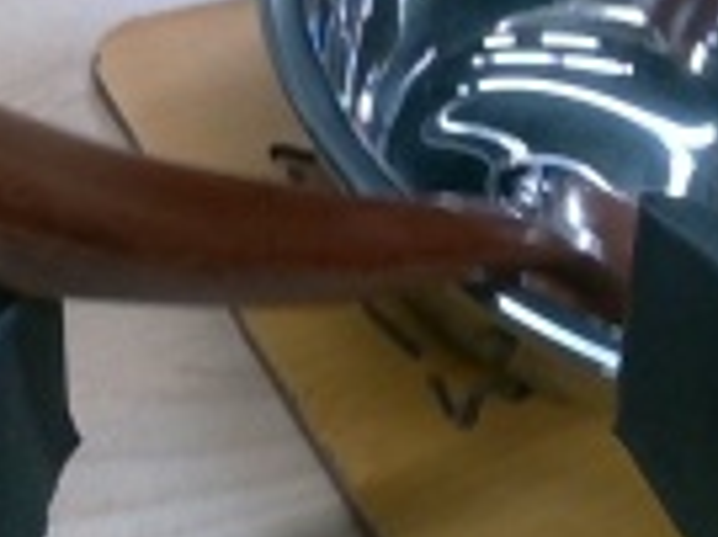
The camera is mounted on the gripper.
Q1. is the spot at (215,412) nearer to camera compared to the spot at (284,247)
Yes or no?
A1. no

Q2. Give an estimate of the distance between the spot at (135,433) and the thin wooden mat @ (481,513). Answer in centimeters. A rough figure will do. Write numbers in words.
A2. five centimetres

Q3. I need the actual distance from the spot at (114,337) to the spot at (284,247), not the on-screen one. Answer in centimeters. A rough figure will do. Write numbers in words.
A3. ten centimetres

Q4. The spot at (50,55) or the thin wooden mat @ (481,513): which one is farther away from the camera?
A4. the spot at (50,55)

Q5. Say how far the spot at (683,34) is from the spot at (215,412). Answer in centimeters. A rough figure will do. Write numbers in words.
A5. twelve centimetres

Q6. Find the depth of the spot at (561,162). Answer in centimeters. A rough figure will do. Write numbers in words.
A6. twenty-two centimetres

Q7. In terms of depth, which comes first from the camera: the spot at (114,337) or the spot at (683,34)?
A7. the spot at (114,337)

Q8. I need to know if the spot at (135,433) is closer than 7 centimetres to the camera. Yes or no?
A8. no

